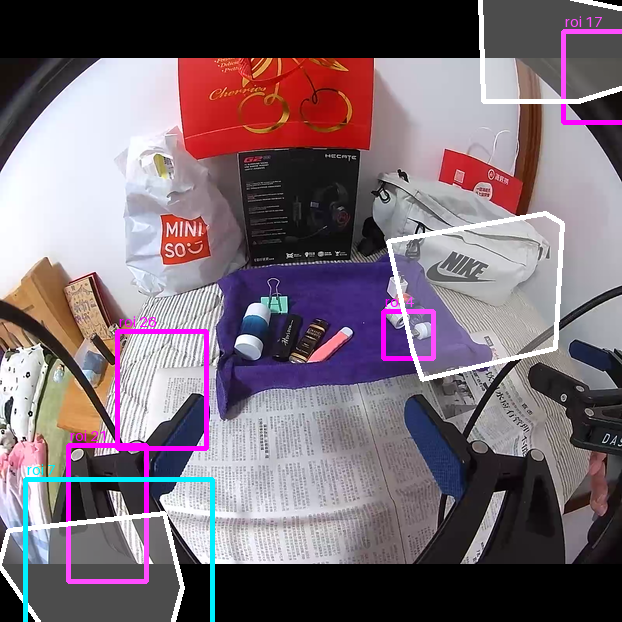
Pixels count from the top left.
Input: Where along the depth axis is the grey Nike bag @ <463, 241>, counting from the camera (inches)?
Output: 14 inches
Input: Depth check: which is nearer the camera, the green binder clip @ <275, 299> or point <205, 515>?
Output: point <205, 515>
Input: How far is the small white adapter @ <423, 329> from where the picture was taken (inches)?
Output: 12 inches
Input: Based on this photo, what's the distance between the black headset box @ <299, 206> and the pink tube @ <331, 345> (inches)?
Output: 10 inches
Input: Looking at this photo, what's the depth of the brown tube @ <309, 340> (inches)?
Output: 12 inches
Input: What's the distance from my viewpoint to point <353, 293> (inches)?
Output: 16 inches
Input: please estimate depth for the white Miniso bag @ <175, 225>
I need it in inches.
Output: 12 inches
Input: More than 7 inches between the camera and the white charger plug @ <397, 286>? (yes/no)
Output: yes
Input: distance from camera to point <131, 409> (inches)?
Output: 10 inches
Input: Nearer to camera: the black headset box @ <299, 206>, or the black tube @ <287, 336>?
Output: the black tube
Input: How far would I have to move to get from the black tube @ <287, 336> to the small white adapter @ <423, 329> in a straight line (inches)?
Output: 8 inches
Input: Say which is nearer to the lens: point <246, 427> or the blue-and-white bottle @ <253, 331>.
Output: point <246, 427>
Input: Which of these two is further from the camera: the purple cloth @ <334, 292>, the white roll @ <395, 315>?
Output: the purple cloth
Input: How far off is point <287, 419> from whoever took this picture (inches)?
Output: 10 inches
